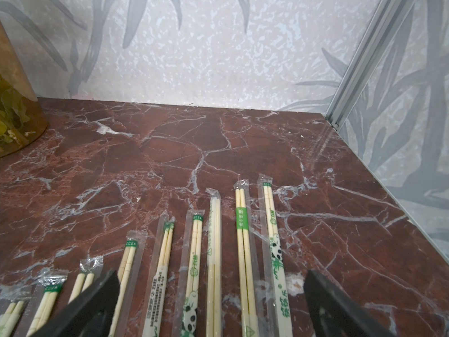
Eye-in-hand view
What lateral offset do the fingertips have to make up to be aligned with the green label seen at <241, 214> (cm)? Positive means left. -3.5
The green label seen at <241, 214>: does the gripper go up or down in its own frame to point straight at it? down
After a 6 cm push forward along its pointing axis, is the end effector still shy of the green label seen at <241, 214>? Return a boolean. true
